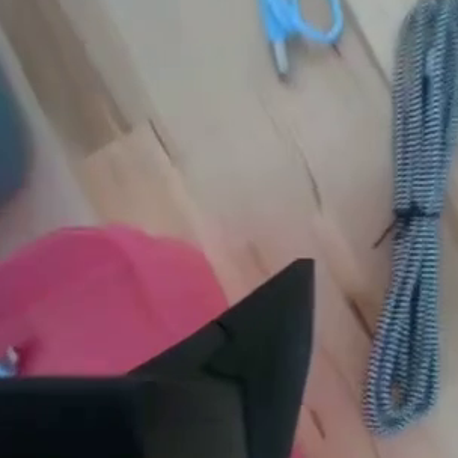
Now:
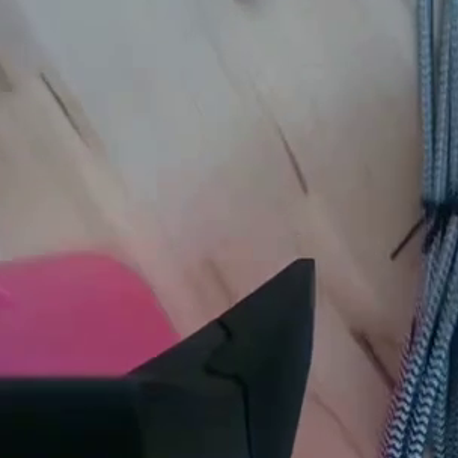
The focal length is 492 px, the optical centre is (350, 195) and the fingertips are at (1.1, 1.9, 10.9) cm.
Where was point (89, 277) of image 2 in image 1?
[172, 253]
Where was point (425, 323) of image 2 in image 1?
[393, 292]
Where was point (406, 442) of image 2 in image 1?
[378, 379]
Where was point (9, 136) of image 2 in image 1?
[124, 160]
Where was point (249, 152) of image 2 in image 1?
[284, 176]
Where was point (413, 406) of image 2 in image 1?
[383, 355]
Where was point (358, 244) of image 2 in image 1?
[352, 238]
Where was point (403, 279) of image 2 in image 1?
[380, 262]
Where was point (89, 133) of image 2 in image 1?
[178, 160]
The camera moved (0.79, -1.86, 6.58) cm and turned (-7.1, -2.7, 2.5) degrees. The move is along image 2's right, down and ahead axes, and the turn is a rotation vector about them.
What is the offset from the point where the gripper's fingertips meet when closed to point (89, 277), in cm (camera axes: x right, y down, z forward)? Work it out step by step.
In image 1: (172, 253)
Lens distortion: small
With the camera's turn undone = (172, 253) rotated by (7.1, 2.7, -2.5) degrees = (200, 198)
Disparity in x = 200 - 89 = 111 px
Pixels from centre = 200 - 350 = -150 px
Depth = (focal length · move right - pixels from centre · move ahead) / disparity = (492 · 0.79 - (-150) · 6.58) / 111 = (388.68 - (-987)) / 111 = 1375.68 / 111 = 12.4 cm
Right of the camera = (x - centre x) · depth / focal length = (89 - 350) · 12.4 / 492 = -6.6 cm
Down from the camera = (y - centre y) · depth / focal length = (277 - 195) · 12.4 / 492 = 2.1 cm
Offset = (right, down, depth) - fingertips = (-6.6, 2.1, 12.4) - (1.1, 1.9, 10.9) = (-7.7, 0.2, 1.5) cm
Between the fingers? no
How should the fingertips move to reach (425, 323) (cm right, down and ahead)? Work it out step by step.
In image 1: (393, 292)
Lens distortion: small
With the camera's turn undone = (393, 292) rotated by (7.1, 2.7, -2.5) degrees = (418, 228)
Disparity in y = 228 - 323 = -95 px
Pixels from centre = 228 - 195 = 33 px
Depth = (focal length · move down - pixels from centre · move ahead) / disparity = (492 · (-1.86) - 33 · 6.58) / (-95) = (-915.12 - 217.14) / (-95) = -1132.26 / (-95) = 11.9 cm
Right of the camera = (x - centre x) · depth / focal length = (425 - 350) · 11.9 / 492 = 1.8 cm
Down from the camera = (y - centre y) · depth / focal length = (323 - 195) · 11.9 / 492 = 3.1 cm
Offset = (right, down, depth) - fingertips = (1.8, 3.1, 11.9) - (1.1, 1.9, 10.9) = (0.7, 1.2, 1.0) cm
Between the fingers? maybe
